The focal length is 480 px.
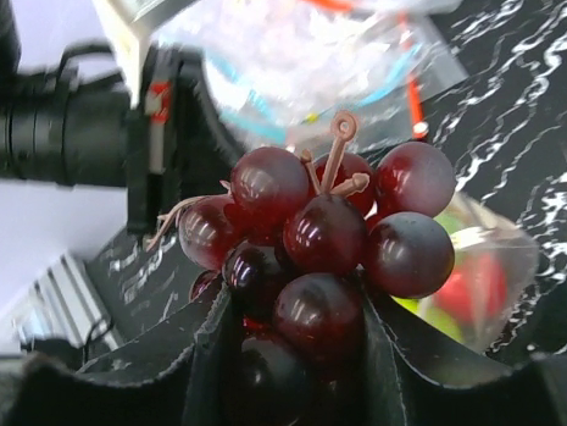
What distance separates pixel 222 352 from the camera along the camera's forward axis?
0.332 ft

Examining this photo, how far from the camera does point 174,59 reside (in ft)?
0.820

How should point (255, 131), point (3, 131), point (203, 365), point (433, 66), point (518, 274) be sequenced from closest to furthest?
1. point (203, 365)
2. point (3, 131)
3. point (518, 274)
4. point (255, 131)
5. point (433, 66)

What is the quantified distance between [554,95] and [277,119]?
0.324m

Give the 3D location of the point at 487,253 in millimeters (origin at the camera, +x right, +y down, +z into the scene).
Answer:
(171, 34, 394)

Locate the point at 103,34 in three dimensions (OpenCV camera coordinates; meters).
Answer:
(-0.249, -0.246, 0.664)

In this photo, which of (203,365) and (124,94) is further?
(124,94)

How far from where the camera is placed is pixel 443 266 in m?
0.114

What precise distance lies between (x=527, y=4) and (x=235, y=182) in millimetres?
669

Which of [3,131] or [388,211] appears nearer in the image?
[388,211]

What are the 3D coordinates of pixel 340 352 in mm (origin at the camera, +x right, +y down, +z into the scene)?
(13, 31, 106)

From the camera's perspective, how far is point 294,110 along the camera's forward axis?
0.570 m

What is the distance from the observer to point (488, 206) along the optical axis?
503mm

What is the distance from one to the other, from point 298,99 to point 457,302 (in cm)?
30.8

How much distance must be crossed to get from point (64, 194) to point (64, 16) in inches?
10.33

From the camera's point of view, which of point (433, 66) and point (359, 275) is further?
point (433, 66)

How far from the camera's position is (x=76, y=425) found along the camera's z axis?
44mm

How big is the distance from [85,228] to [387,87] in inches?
20.81

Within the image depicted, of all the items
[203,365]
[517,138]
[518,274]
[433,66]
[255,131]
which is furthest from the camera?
[433,66]

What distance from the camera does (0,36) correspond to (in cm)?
21.5

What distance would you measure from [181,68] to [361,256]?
16.9 cm

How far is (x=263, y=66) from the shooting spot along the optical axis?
0.654m

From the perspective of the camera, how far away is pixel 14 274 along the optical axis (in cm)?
76.3
